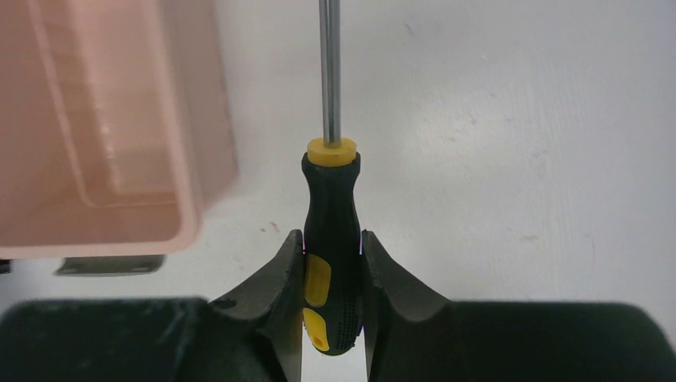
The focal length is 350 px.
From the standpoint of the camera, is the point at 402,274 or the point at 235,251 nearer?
the point at 402,274

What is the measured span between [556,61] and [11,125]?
53.0 cm

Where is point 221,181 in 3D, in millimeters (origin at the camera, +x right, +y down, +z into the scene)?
(-126, -14, 370)

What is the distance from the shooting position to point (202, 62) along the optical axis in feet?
1.086

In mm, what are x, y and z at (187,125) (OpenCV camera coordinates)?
(-115, -52, 260)

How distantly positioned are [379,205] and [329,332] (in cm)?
26.5

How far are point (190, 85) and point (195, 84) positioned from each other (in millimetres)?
11

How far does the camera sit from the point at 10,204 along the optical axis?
318 millimetres

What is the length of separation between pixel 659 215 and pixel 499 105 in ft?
0.677

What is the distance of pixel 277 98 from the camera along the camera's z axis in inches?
15.15

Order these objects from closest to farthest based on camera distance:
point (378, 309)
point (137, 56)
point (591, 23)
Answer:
point (378, 309) → point (591, 23) → point (137, 56)

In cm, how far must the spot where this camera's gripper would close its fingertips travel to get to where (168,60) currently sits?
18.5

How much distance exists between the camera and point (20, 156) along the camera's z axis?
32.8 cm

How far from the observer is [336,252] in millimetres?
127

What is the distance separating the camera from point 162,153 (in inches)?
16.11

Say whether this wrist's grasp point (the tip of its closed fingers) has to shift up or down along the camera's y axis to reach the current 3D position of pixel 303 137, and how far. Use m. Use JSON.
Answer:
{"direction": "up", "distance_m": 0.082}

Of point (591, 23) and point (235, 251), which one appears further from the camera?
point (235, 251)

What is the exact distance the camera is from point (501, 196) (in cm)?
37.7

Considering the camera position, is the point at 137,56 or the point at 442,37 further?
the point at 137,56

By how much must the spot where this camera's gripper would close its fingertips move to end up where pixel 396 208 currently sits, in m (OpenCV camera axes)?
(0.068, -0.001, 0.246)

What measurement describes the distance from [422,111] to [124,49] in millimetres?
343

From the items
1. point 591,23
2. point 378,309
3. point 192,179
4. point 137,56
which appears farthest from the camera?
point 137,56

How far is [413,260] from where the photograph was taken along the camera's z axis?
16.04 inches

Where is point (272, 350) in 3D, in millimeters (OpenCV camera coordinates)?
(-12, 29, 64)

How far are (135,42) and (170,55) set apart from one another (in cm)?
19.7

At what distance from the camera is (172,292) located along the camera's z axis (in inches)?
18.20

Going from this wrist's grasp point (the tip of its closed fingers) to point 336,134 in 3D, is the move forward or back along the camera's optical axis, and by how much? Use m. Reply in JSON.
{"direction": "back", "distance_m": 0.029}
